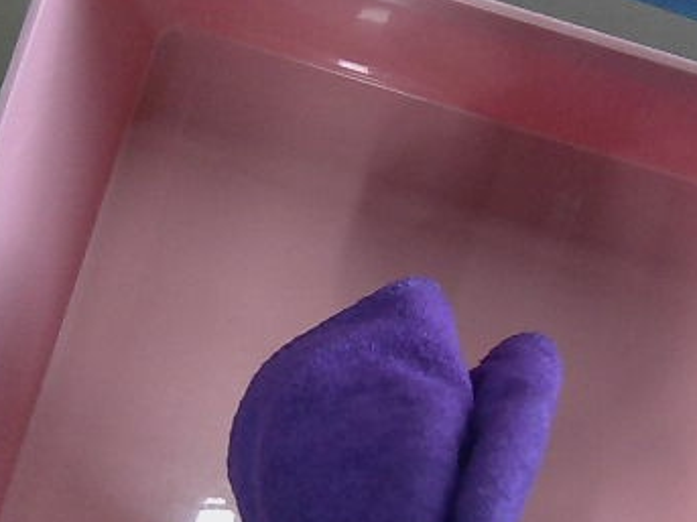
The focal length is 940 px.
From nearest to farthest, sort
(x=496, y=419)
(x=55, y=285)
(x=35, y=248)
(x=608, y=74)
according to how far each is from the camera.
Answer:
(x=496, y=419) < (x=608, y=74) < (x=35, y=248) < (x=55, y=285)

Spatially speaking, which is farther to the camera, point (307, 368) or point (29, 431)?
point (29, 431)

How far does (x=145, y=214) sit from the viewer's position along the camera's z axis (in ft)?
1.249

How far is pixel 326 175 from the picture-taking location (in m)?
0.382

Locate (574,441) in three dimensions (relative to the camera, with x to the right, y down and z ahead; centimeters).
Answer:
(9.0, 7.2, 37.3)

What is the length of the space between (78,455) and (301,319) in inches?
3.99

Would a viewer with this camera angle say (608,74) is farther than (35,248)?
No

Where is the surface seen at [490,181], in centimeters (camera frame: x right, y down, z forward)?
(5.8, -3.2, 38.1)

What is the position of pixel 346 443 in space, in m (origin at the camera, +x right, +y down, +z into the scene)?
(0.000, 0.040, 0.206)

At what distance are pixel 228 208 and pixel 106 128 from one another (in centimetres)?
5.6

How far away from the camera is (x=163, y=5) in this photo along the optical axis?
363 mm

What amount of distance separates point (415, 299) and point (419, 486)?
5.1cm

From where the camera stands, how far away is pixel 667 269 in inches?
14.89

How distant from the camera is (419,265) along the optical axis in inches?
14.90

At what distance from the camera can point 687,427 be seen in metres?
0.374

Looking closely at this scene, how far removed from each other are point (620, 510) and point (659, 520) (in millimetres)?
16

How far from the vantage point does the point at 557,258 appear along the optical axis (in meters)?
0.378

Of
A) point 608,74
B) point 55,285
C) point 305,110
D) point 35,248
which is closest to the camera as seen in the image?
point 608,74

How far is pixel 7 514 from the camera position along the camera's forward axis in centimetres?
37.2

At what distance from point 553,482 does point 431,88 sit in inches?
6.49

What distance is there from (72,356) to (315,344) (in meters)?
0.184

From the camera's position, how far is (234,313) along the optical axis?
0.377 m

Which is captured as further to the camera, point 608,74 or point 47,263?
point 47,263
